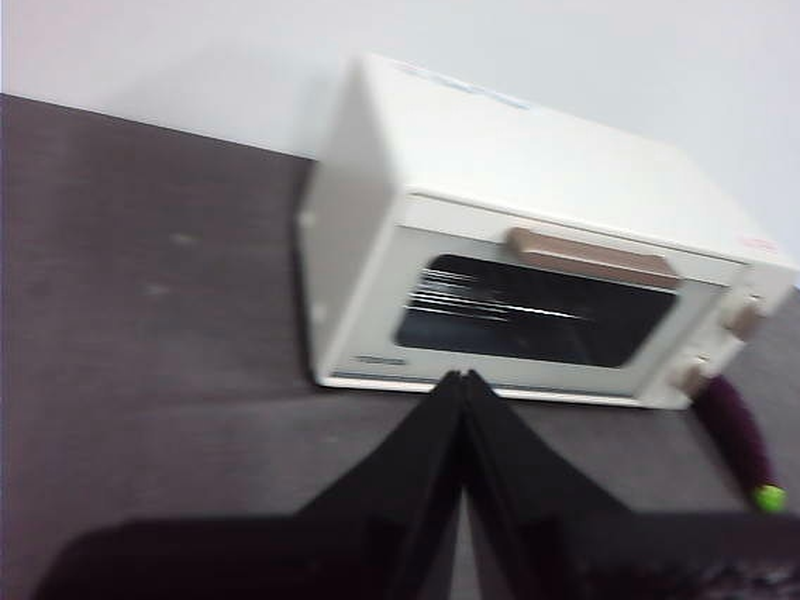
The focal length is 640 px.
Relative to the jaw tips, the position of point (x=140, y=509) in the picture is lower.
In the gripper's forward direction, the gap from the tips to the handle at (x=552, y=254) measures 0.27 m.
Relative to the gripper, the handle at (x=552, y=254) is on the right.
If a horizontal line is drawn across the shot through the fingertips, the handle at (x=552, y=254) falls above it.
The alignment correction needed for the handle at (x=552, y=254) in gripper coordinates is 0.06 m right and 0.06 m down.
